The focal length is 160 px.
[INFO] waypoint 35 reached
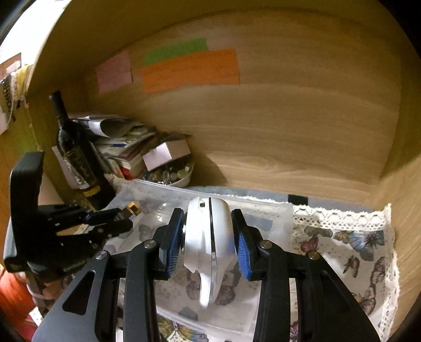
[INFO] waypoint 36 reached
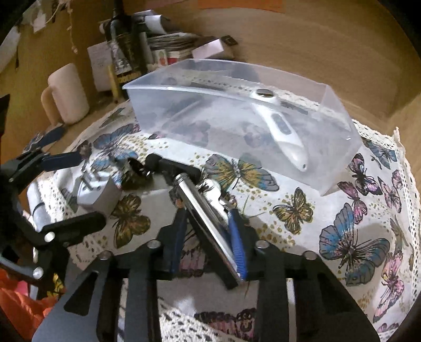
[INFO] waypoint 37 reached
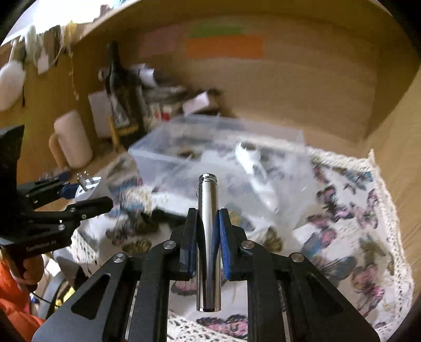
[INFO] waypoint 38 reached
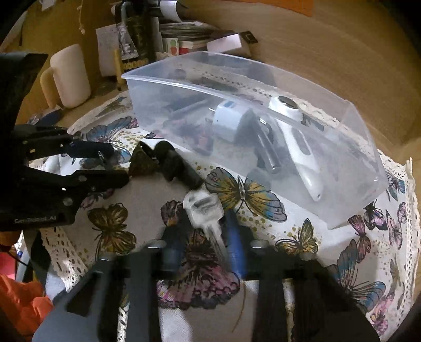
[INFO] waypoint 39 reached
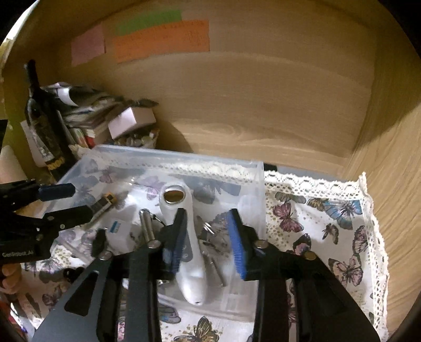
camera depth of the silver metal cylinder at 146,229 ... 0.18 metres
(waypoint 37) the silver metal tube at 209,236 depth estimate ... 0.10 metres
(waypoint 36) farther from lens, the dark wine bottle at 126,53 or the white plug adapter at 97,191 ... the dark wine bottle
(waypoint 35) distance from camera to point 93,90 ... 0.35 metres
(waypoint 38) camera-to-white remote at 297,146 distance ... 0.09 metres
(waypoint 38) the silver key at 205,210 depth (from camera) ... 0.12 metres
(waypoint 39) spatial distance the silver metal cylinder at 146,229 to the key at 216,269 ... 0.09 metres
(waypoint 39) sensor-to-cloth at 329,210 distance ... 0.20 metres
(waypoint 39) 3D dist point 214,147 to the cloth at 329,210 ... 0.25 metres
